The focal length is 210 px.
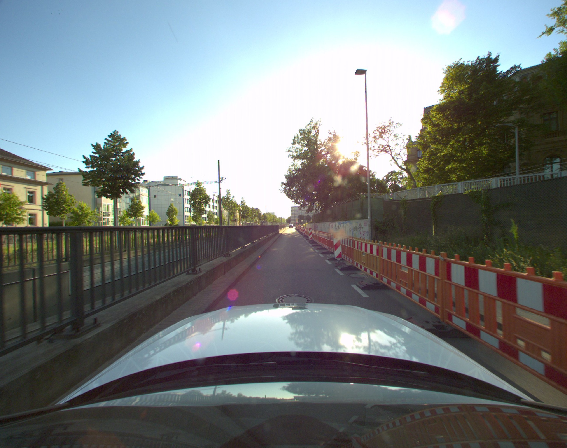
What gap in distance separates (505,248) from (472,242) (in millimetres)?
2347

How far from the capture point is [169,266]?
3.63m

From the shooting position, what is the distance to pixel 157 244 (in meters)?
3.28

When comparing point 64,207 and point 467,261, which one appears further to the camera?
point 64,207

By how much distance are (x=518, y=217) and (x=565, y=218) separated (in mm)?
994

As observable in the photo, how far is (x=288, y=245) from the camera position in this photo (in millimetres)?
16820

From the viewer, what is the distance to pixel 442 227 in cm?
889

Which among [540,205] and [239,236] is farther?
[239,236]

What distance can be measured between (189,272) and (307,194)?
125ft

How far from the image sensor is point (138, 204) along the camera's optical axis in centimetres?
3130

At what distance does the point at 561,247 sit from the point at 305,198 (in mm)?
30998

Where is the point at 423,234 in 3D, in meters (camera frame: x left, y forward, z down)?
(-5.98, 9.32, 0.51)

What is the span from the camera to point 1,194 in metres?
26.8

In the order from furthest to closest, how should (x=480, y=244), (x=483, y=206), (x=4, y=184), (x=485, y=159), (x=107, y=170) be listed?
(x=4, y=184) > (x=485, y=159) > (x=107, y=170) > (x=483, y=206) > (x=480, y=244)

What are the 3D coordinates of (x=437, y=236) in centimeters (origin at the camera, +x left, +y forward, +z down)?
(-534, 756, 49)

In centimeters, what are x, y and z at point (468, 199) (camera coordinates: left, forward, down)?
(-634, 742, -79)

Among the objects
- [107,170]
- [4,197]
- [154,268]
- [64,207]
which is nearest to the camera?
[154,268]

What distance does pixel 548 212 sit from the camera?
16.9ft

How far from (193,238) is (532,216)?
8.40 metres

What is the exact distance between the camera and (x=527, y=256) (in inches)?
185

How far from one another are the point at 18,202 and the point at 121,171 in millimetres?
31818

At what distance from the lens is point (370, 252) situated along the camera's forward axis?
5.76 metres

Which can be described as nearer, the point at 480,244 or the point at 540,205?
the point at 540,205
